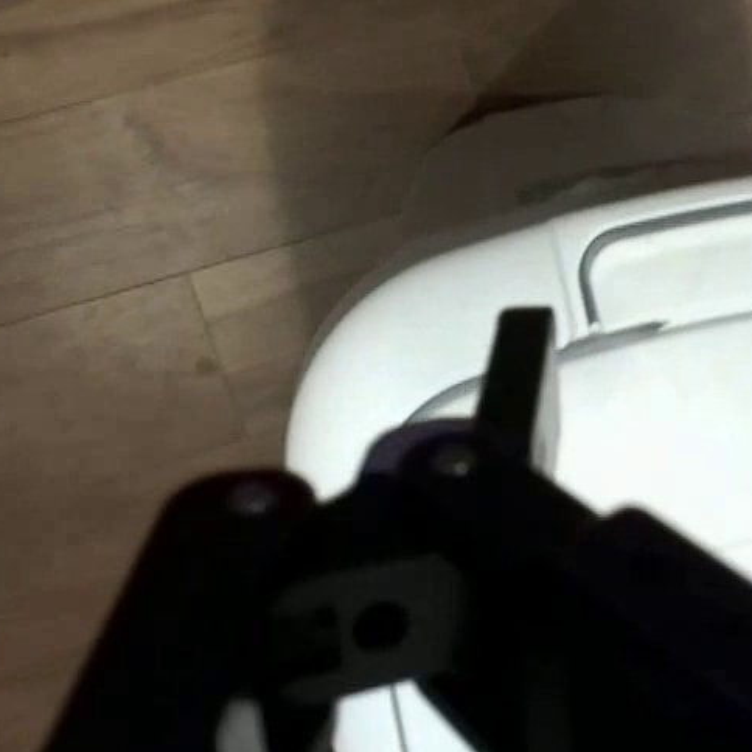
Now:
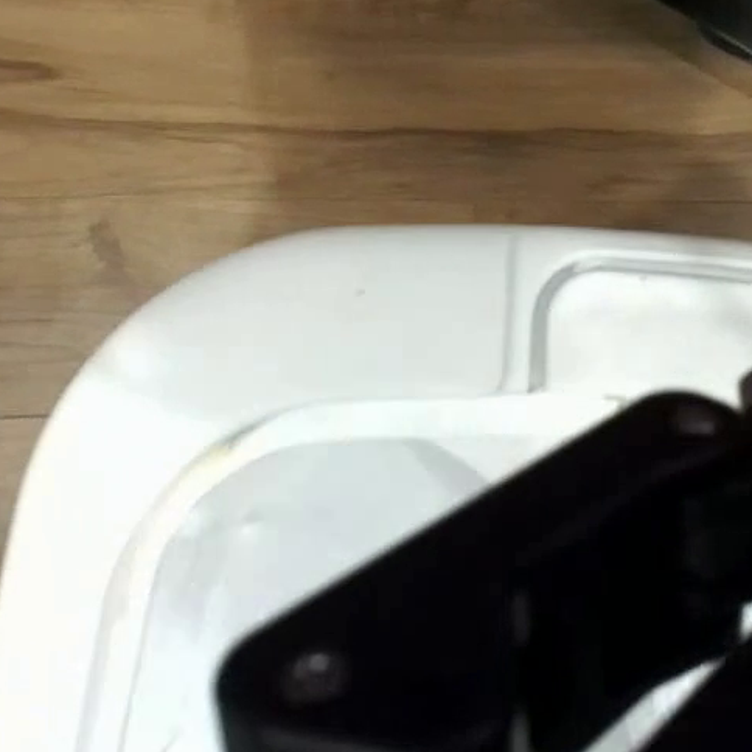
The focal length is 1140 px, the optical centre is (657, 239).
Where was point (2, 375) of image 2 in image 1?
[102, 258]
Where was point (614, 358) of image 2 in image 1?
[642, 297]
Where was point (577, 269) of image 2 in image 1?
[601, 242]
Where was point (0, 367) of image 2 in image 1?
[98, 253]
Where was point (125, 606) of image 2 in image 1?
hidden
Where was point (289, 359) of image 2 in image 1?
[437, 353]
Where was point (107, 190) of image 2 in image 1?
[126, 82]
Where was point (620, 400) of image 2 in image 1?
[656, 318]
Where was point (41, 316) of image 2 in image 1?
[113, 203]
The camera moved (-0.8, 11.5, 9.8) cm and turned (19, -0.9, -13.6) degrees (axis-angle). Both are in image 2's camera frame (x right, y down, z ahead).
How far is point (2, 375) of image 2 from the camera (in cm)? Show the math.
Match in image 1: (102, 258)
Lens distortion: small
Corrected for the turn = (102, 258) rotated by (-19, 0.9, 13.6) degrees = (67, 508)
Parallax in y = 508 - 375 = 133 px
Pixels from centre = 508 - 239 = 269 px
Depth = (focal length * move down - pixels from centre * move ahead) / parallax = (1140 * 11.5 - 269 * 9.8) / 133 = (13110 - 2636.2) / 133 = 10473.8 / 133 = 78.8 cm
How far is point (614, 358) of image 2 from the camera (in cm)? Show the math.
Match in image 1: (642, 297)
Lens distortion: small
Corrected for the turn = (642, 297) rotated by (-19, 0.9, 13.6) degrees = (598, 690)
Parallax in y = 690 - 358 = 332 px
Pixels from centre = 690 - 239 = 451 px
Depth = (focal length * move down - pixels from centre * move ahead) / parallax = (1140 * 11.5 - 451 * 9.8) / 332 = (13110 - 4419.8) / 332 = 8690.2 / 332 = 26.2 cm
